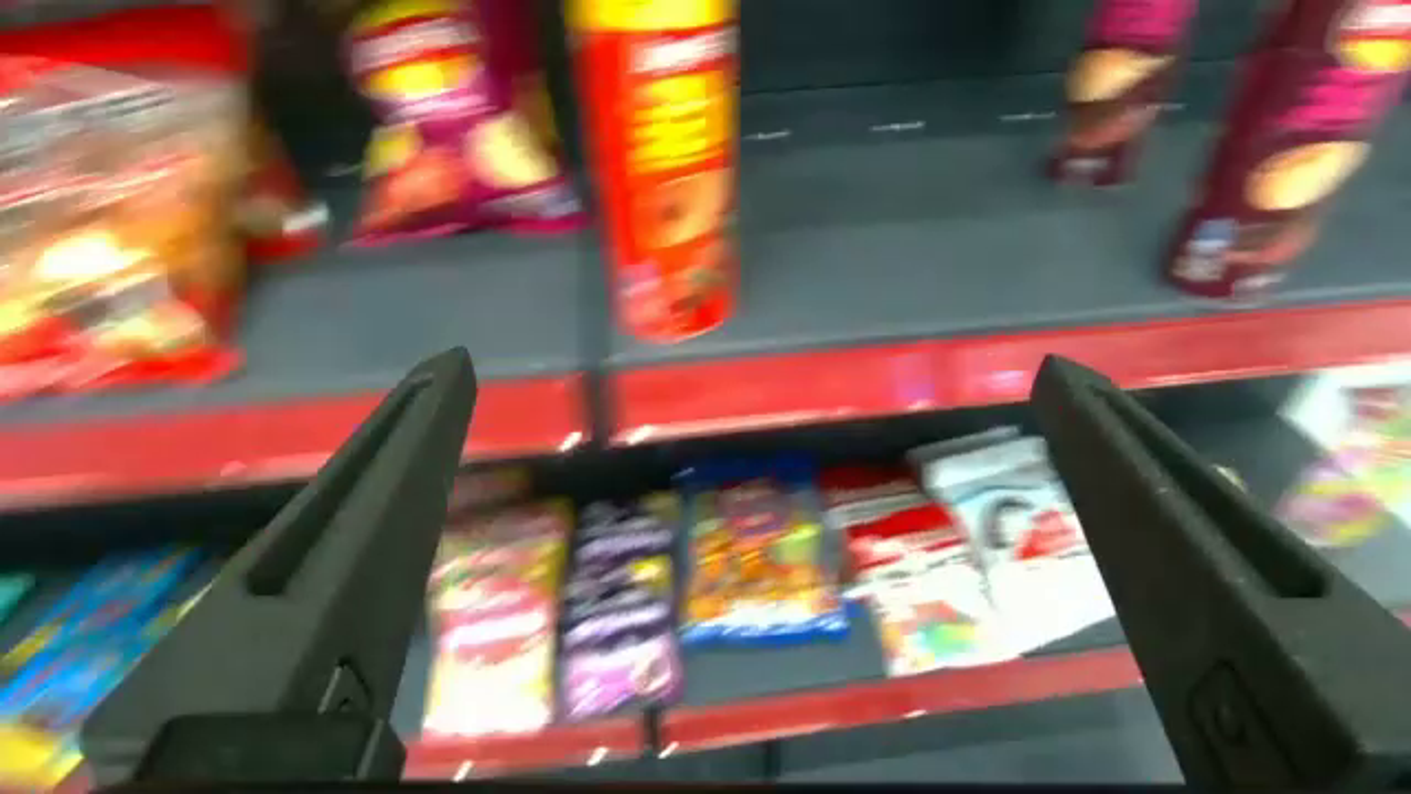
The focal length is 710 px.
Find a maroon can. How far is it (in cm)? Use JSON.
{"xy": [1125, 67], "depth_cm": 50.5}
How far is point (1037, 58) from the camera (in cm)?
62.2
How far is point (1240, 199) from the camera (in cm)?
40.5
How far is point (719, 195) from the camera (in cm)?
37.1
